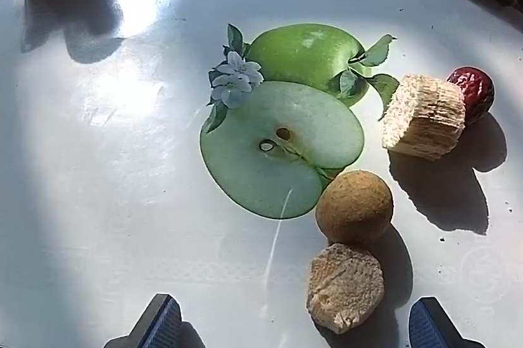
width of the round brown fruit @ column 356, row 204 in scene	2.4 centimeters
the round brown fruit @ column 356, row 204 z distance from camera	11.5 centimeters
